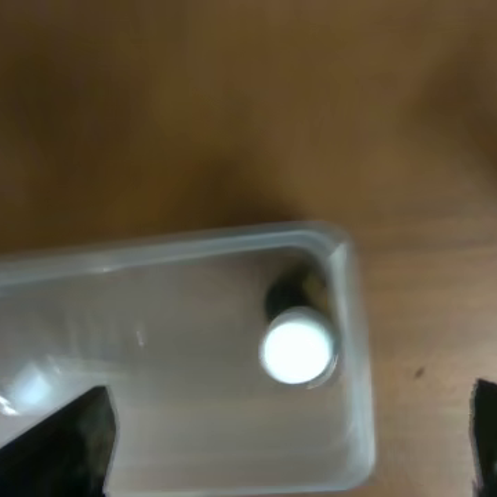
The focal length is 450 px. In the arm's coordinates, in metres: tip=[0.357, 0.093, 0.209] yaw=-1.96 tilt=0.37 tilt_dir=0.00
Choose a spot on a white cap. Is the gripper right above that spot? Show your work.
White cap: pixel (297, 351)
Spot straight below the gripper: (325, 270)
Offset right in the image ≈ -0.007 m
Offset up in the image ≈ -0.021 m
Image right, in the arm's axes = (cos(yaw), sin(yaw)) = (cos(-1.96), sin(-1.96)) = (-0.379, -0.925)
Image up, in the arm's axes = (-sin(yaw), cos(yaw)) = (0.925, -0.379)
Move = offset right × image right + offset up × image up = -0.007 × (-0.379, -0.925) + (-0.021) × (0.925, -0.379) = (-0.017, 0.014) m
Target = tip + move = (0.357, 0.093) + (-0.017, 0.014) = (0.340, 0.107) m
Length of the move = √((-0.017)² + 0.014²) = 0.022 m
Lined up (within 0.02 m)? 0.022 ≥ 0.02, so no
